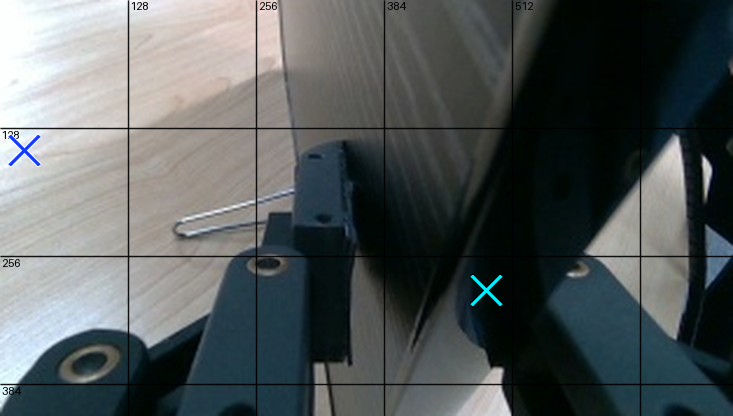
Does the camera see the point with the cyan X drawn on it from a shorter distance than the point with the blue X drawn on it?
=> Yep.
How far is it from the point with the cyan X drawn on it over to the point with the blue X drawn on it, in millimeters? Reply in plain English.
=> The 3D distance between the point with the cyan X drawn on it and the point with the blue X drawn on it comes to 281 millimetres.
